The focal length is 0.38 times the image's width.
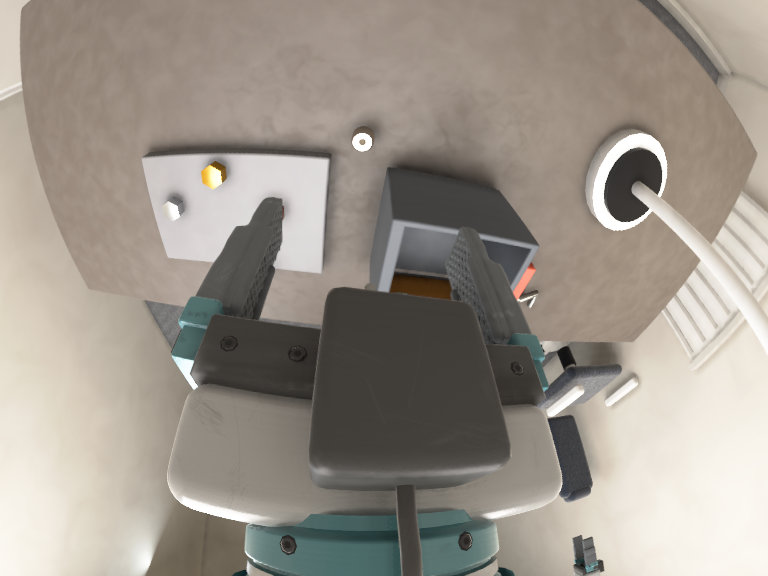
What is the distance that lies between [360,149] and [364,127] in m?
0.034

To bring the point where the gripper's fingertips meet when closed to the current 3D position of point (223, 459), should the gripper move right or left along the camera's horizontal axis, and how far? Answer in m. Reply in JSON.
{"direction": "left", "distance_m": 0.024}

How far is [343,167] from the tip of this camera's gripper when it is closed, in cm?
28.6

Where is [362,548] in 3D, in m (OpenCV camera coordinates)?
(-0.004, 0.042, 0.034)

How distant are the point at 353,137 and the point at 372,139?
0.024 m

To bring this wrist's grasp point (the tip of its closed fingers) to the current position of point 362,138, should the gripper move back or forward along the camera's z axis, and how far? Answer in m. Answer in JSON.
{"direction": "forward", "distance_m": 0.182}

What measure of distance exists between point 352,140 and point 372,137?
2.6 cm

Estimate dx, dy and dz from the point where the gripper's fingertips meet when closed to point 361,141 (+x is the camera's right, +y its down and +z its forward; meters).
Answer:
(-0.023, -0.166, 0.203)

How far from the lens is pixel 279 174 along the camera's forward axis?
373mm

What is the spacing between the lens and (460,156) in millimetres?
386

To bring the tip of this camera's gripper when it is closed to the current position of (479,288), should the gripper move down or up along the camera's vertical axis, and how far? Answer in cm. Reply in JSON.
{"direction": "down", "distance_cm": 3.0}

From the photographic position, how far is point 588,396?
5.108 ft

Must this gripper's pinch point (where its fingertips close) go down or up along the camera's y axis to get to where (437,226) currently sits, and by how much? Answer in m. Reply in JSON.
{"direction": "up", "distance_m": 0.032}

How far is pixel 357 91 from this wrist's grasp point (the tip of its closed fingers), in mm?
280

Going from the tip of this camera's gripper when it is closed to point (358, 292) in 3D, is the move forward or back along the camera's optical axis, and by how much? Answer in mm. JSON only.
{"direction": "back", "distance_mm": 99}

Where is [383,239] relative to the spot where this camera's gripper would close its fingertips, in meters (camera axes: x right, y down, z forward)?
(0.007, -0.027, 0.184)

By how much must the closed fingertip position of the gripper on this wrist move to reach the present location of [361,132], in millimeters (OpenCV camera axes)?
(-21, -166, 178)

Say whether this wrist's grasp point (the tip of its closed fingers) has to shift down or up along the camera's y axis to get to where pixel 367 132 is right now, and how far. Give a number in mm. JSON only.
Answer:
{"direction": "up", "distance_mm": 166}

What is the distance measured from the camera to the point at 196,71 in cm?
27.0

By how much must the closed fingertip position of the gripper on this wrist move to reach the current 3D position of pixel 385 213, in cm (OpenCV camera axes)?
(0.9, -6.1, 19.4)
